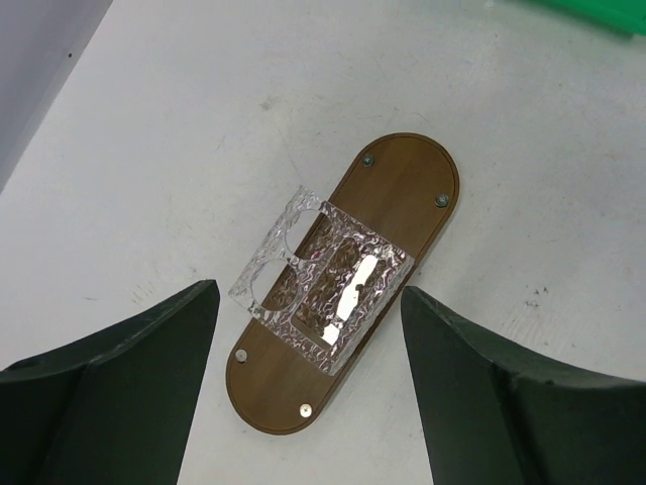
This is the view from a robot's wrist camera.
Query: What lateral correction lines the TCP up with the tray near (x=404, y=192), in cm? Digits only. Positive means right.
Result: 7.7
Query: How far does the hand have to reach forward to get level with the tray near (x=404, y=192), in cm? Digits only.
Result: 18.4
